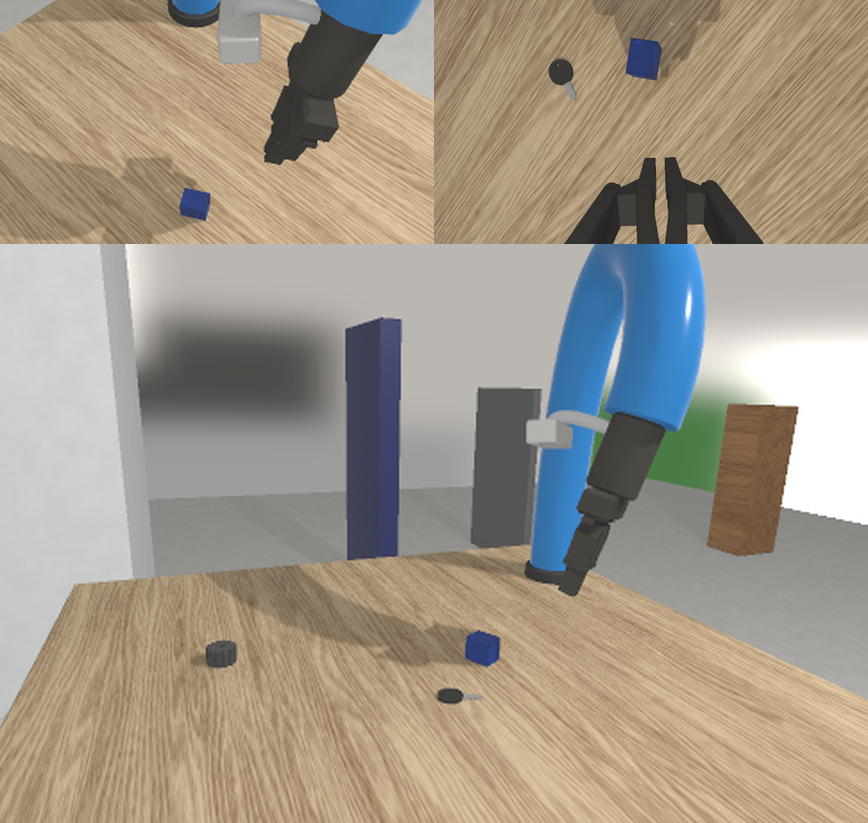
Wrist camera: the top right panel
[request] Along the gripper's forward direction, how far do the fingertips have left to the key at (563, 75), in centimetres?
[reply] 11.8 cm.
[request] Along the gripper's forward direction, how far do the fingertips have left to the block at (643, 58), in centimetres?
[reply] 8.1 cm.
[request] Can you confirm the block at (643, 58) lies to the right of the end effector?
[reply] Nope.
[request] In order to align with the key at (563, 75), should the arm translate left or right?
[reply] Left.
